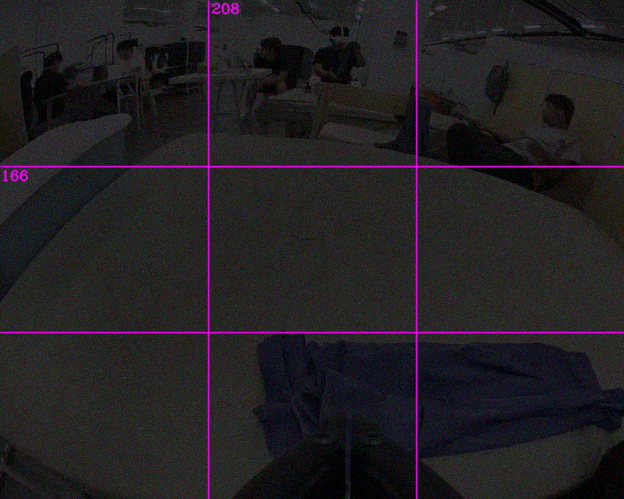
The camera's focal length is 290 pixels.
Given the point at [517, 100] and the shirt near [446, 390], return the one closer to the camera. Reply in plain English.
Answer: It's the shirt near [446, 390].
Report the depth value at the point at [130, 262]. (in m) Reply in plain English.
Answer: I'd say 0.47 m.
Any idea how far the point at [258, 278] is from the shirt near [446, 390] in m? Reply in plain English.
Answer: I get 0.32 m.
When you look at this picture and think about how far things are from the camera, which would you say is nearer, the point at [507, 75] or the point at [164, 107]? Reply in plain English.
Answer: The point at [507, 75] is in front.
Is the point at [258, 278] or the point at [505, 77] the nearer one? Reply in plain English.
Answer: That would be the point at [258, 278].
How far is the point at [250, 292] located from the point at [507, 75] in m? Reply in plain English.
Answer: Roughly 3.58 m in a straight line.
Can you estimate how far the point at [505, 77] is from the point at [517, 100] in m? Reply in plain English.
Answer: Approximately 0.39 m.
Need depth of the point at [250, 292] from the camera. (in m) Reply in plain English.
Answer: The depth is 0.43 m.
